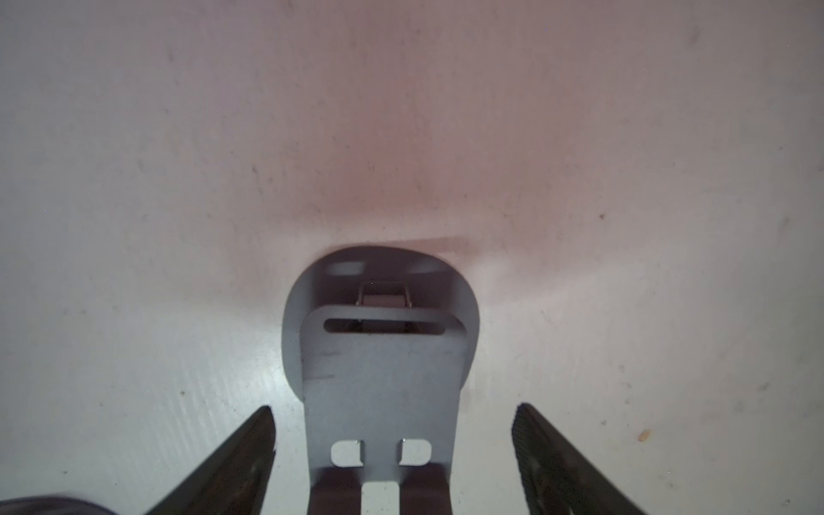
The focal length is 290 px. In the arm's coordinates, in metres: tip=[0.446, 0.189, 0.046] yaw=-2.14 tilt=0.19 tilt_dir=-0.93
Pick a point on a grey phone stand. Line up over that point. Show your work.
Grey phone stand: pixel (383, 374)
Spot straight below the gripper: (397, 389)
Gap right in the picture ≈ -0.005 m
Gap up in the picture ≈ 0.006 m
Picture right, in the arm's axes = (cos(yaw), sin(yaw)) = (cos(-2.14), sin(-2.14)) = (-0.539, -0.842)
Picture up, in the arm's axes = (-sin(yaw), cos(yaw)) = (0.842, -0.539)
Move = gap right * picture right + gap up * picture up = -0.005 * (-0.539, -0.842) + 0.006 * (0.842, -0.539) = (0.008, 0.001) m
Target = tip + move = (0.446, 0.189) + (0.008, 0.001) = (0.454, 0.190) m
Length of the move = sqrt(0.008^2 + 0.001^2) = 0.008 m
Lined up before moving (within 0.02 m)? 0.008 < 0.02, so yes
